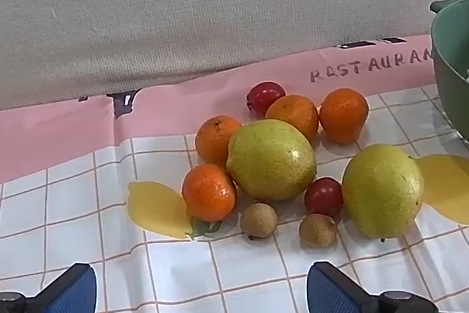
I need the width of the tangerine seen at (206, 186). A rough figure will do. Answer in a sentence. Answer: The tangerine seen at (206, 186) is roughly 4 centimeters across.
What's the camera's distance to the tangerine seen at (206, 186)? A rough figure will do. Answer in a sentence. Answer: From the lens, the tangerine seen at (206, 186) is about 38 centimeters away.
